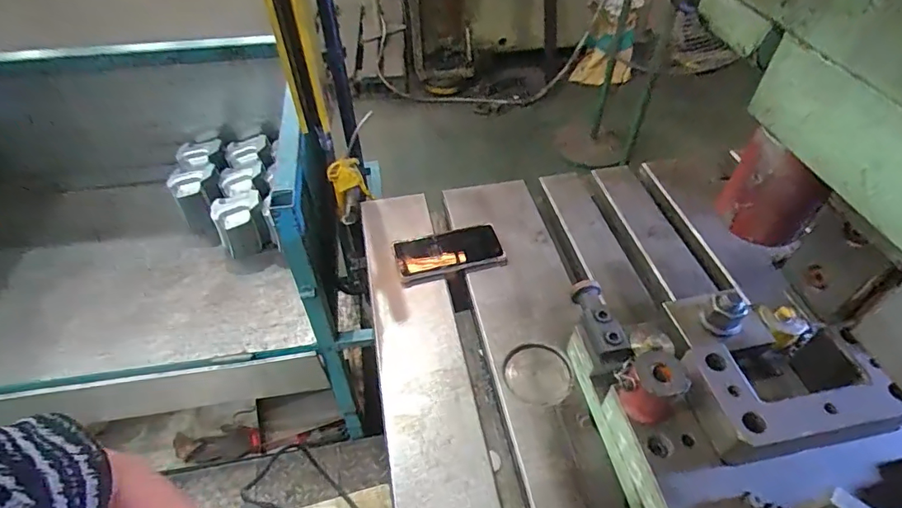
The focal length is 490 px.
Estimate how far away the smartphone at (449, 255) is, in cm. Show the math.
Edges: (396, 264), (499, 240)
True size across the view ~ 16.2 cm
Size in pixels = sqrt((499 - 396)**2 + (264 - 240)**2) = 106 px
Distance from the camera = focal length * true size / size in pixels = 490 * 16.2 / 106 = 74.9 cm
